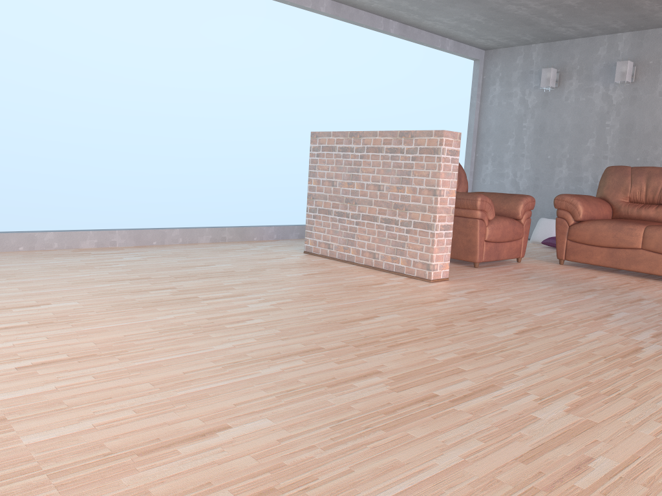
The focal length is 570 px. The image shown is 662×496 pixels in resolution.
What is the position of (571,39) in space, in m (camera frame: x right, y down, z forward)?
(2.89, -2.50, 6.88)

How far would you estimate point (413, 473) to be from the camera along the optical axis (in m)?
1.44

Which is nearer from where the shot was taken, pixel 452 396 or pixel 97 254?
pixel 452 396

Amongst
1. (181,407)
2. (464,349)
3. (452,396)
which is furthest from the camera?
(464,349)

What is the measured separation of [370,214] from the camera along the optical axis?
4443 millimetres

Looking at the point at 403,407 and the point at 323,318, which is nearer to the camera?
the point at 403,407

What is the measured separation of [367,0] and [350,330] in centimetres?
428

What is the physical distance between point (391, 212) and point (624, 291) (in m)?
1.78

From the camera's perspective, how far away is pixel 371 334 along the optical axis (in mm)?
2645

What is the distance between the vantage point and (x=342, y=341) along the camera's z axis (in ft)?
8.26

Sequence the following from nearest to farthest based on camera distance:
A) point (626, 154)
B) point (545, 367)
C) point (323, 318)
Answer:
1. point (545, 367)
2. point (323, 318)
3. point (626, 154)

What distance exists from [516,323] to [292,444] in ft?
5.99

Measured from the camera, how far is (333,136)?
4.71m

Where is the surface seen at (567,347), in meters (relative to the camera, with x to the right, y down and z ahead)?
(1.08, 0.46, 2.63)

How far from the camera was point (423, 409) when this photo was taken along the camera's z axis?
1.84 meters

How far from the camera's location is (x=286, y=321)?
9.14ft

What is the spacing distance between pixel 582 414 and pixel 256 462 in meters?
1.10

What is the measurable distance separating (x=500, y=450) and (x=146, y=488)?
0.94 m

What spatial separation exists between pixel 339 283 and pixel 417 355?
145 cm

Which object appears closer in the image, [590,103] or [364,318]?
[364,318]

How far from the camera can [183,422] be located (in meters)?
1.65

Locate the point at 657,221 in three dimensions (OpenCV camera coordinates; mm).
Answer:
(2976, -239, 5231)

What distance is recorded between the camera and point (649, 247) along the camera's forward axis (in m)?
4.72
